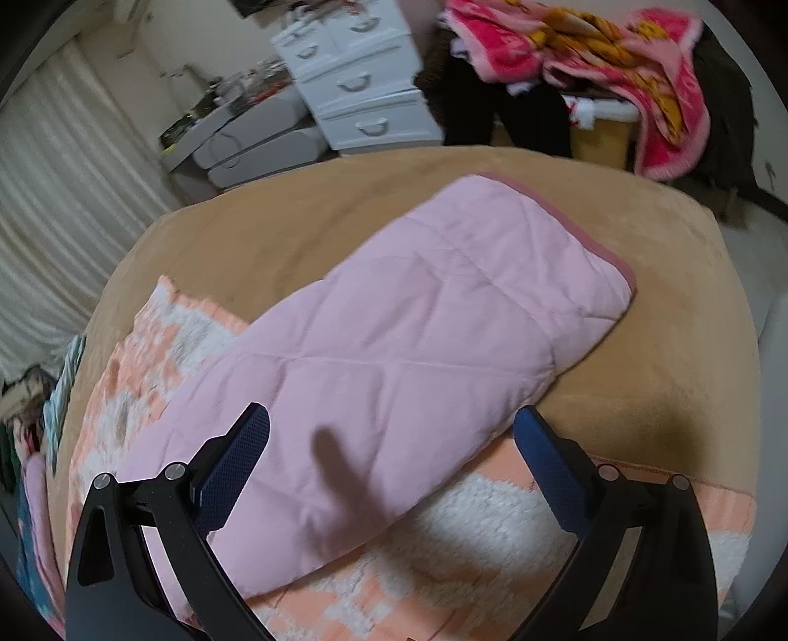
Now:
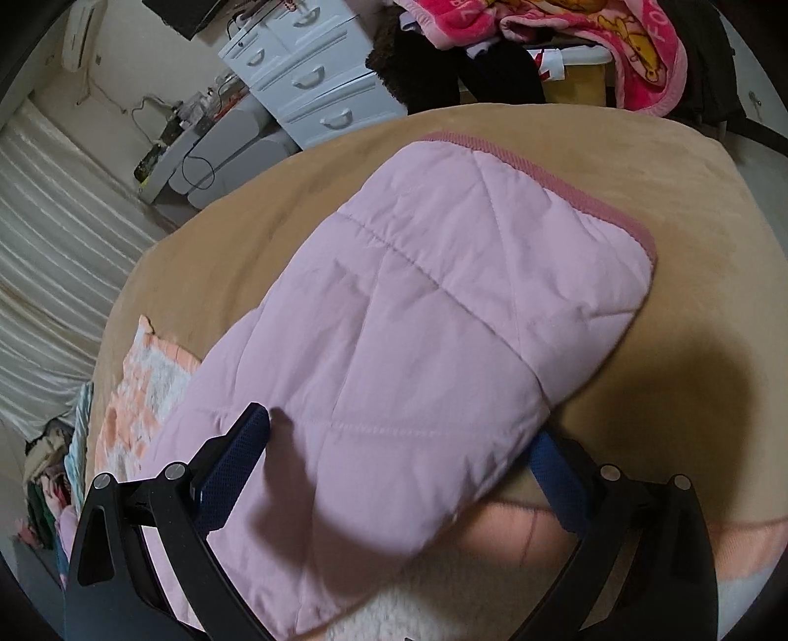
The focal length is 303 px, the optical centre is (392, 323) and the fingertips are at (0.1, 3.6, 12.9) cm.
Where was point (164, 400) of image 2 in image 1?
[193, 353]
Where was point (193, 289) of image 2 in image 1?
[238, 257]
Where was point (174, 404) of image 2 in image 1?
[205, 357]
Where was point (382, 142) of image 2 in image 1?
[439, 166]
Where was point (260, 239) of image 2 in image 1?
[322, 225]
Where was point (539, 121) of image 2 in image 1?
[569, 176]
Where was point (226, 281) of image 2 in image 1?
[282, 256]
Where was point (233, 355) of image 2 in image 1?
[303, 312]
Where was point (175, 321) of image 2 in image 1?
[209, 284]
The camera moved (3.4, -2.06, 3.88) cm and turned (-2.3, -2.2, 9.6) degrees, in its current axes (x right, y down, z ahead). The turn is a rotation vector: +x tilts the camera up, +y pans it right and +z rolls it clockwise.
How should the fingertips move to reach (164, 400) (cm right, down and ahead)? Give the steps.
Same point in image 1: (193, 353)
Lens distortion: too large to triangulate
Estimated depth ≈ 20.4 cm
Right of the camera ≈ -20.0 cm
Down from the camera ≈ 6.7 cm
From the fingertips = (right, down, depth) - fingertips = (-20.0, 6.7, 20.4) - (0.1, 3.6, 12.9) = (-20.1, 3.1, 7.5) cm
Is that point where the fingertips would close? no
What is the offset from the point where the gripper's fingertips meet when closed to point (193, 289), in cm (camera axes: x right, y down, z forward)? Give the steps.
Same point in image 1: (238, 257)
Lens distortion: too large to triangulate
Estimated depth ≈ 26.2 cm
Right of the camera ≈ -20.4 cm
Down from the camera ≈ -3.6 cm
From the fingertips = (right, down, depth) - fingertips = (-20.4, -3.6, 26.2) - (0.1, 3.6, 12.9) = (-20.5, -7.2, 13.3) cm
Is that point where the fingertips would close? no
